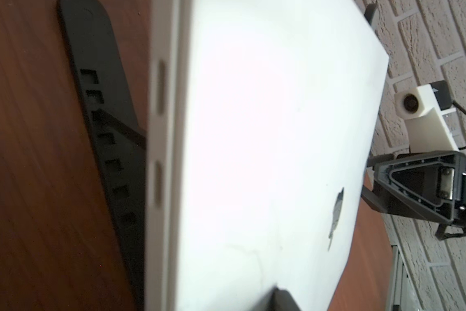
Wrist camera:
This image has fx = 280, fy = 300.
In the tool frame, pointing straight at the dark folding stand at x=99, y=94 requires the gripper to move up.
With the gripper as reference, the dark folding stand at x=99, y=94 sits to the left.
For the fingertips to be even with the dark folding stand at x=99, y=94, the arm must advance 8.7 cm.
